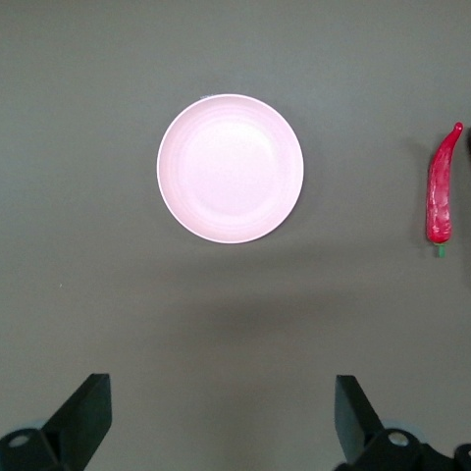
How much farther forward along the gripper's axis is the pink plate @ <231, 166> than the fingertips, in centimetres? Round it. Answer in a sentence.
Moving straight along its axis, the tool tip reaches the level of the pink plate @ <231, 166> after 38 cm.
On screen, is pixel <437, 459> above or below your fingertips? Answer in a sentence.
In the camera image, pixel <437, 459> is below the fingertips.
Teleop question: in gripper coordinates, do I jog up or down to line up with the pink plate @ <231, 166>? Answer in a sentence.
In the tool frame, the vertical direction toward the pink plate @ <231, 166> is up.
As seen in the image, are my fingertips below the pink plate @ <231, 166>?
Yes.
